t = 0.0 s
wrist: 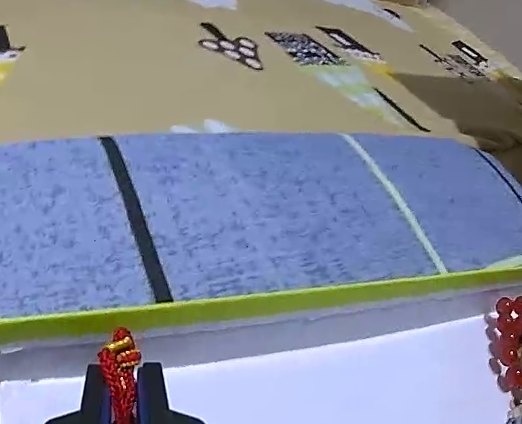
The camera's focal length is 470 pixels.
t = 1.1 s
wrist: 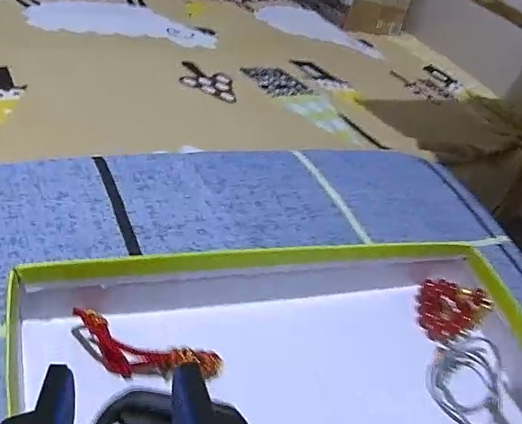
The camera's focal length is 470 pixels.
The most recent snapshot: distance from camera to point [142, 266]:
7.6 inches
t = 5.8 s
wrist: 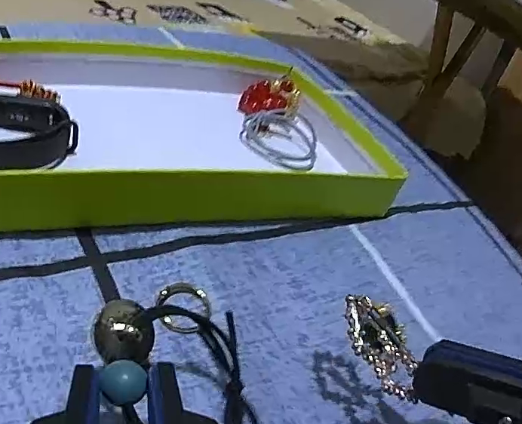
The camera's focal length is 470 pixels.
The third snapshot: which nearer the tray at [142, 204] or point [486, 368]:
Point [486, 368]
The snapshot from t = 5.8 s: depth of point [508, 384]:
5.2 inches
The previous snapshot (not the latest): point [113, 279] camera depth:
7.4 inches
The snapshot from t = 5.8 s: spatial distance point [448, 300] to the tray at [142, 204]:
7.3 inches
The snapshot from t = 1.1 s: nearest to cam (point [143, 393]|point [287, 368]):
Point [143, 393]
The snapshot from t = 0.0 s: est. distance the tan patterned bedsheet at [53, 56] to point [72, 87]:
2.8 inches
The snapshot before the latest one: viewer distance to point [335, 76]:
32.1 inches
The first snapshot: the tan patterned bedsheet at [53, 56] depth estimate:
16.6 inches
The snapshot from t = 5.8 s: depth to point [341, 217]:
10.9 inches
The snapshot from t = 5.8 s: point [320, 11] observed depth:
48.0 inches
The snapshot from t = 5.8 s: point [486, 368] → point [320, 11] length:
48.8 inches
